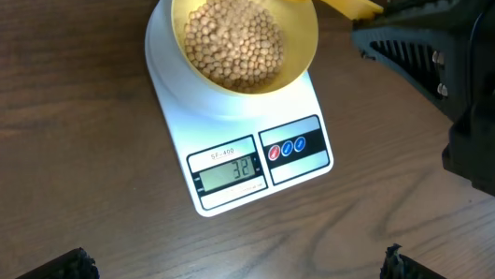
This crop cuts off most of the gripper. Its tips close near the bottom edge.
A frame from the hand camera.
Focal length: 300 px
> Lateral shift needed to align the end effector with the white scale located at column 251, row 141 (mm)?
11 millimetres right
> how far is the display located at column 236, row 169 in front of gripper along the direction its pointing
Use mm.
approx. 189 millimetres
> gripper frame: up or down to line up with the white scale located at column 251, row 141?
down
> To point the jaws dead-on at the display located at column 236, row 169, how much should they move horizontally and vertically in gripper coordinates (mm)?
4 millimetres left, 61 millimetres down
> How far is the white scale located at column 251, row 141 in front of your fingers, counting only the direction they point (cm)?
approx. 20 centimetres
